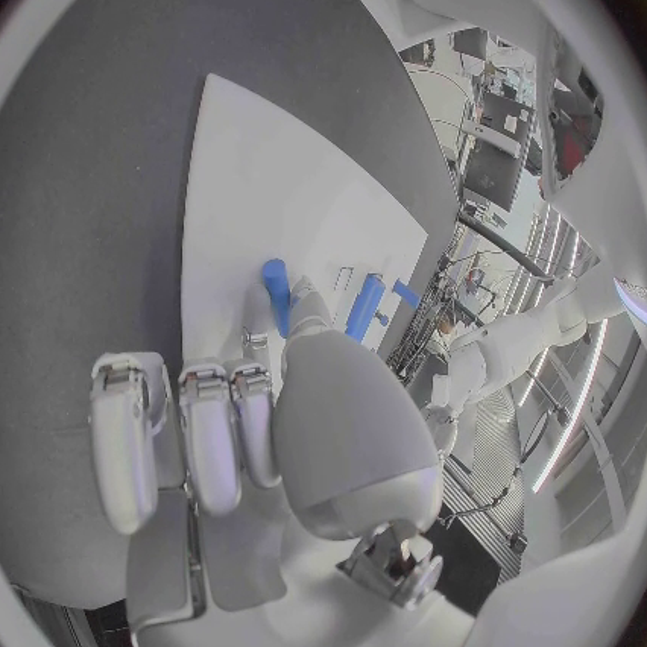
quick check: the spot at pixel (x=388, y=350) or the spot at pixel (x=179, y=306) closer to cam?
the spot at pixel (x=179, y=306)
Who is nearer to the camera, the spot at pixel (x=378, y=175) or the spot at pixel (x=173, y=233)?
the spot at pixel (x=173, y=233)
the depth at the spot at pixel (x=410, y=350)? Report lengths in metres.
about 0.76 meters
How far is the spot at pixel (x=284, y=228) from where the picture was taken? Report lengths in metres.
about 0.12 meters
